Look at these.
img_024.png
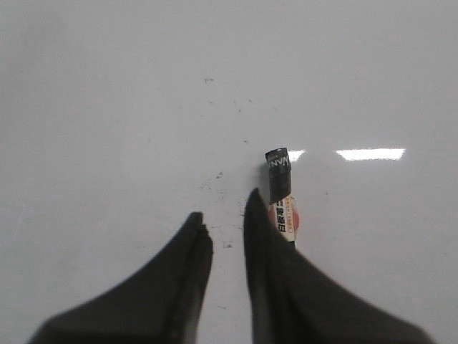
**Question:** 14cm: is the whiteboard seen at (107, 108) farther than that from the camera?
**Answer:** Yes.

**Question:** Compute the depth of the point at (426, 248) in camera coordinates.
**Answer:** Approx. 32.1cm.

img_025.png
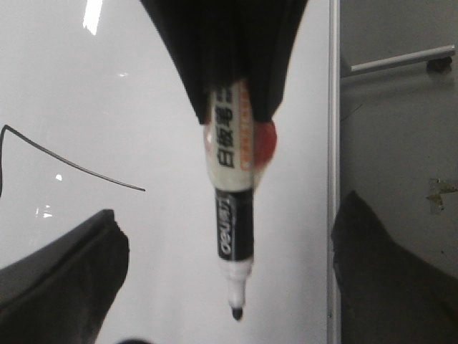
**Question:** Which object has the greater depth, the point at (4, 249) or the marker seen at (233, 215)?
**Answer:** The point at (4, 249).

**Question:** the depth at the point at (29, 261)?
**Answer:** Approx. 8.1cm.

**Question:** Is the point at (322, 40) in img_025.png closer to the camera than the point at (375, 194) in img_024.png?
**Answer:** No.

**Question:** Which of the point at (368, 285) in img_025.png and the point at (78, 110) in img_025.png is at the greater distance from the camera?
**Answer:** The point at (78, 110) in img_025.png.

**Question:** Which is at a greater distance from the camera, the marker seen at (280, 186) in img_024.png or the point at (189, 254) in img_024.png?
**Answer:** The marker seen at (280, 186) in img_024.png.

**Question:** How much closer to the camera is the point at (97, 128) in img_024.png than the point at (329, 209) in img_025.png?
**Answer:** 5.4cm.

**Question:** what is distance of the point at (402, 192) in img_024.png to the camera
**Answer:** Approx. 32.4cm.

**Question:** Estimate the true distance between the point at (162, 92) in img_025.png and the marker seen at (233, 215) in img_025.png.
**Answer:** Approx. 24.5cm.

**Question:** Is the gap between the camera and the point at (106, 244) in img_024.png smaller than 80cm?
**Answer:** Yes.

